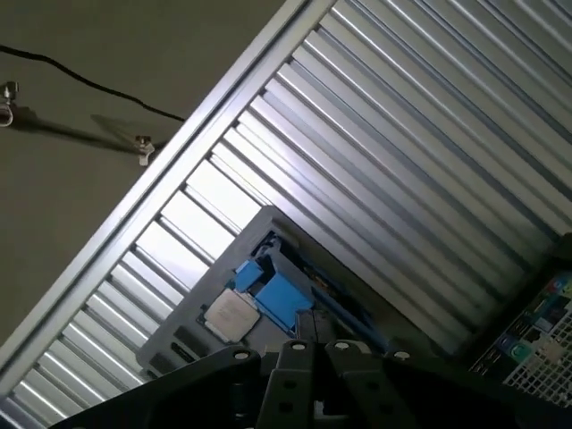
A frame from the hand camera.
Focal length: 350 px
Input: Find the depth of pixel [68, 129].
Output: 107.6 cm.
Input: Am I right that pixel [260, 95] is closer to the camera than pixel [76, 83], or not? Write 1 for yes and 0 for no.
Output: 1
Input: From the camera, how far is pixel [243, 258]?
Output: 33.3 cm.
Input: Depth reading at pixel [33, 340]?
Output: 35.1 cm.
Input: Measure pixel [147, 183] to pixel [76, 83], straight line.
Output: 96.9 cm.
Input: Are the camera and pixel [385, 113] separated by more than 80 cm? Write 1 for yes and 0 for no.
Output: 0
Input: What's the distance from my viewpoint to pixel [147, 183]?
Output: 33.7 cm.
